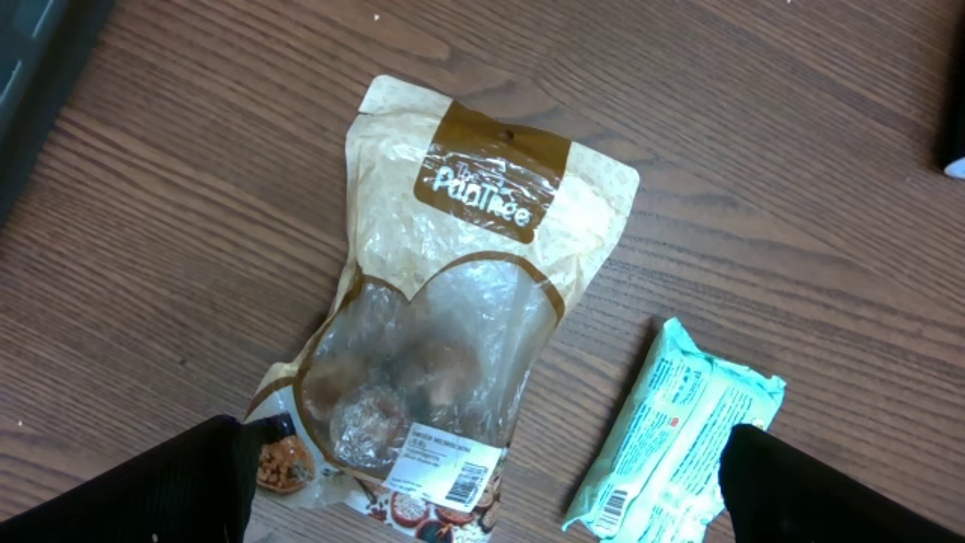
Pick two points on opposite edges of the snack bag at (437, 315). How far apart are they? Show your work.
True size ~ 20.8 cm
Edges: (367, 513), (505, 125)
Size in the image = sqrt((505 - 367)**2 + (513 - 125)**2) = 412 px
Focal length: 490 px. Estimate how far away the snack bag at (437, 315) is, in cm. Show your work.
Depth = focal length * true size / size in the image = 490 * 20.8 / 412 = 24.7 cm
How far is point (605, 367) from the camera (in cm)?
27.9
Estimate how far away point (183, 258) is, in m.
0.26
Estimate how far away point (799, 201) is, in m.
0.29
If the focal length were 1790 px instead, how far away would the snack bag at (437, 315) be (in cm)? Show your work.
Depth = focal length * true size / size in the image = 1790 * 20.8 / 412 = 90.4 cm
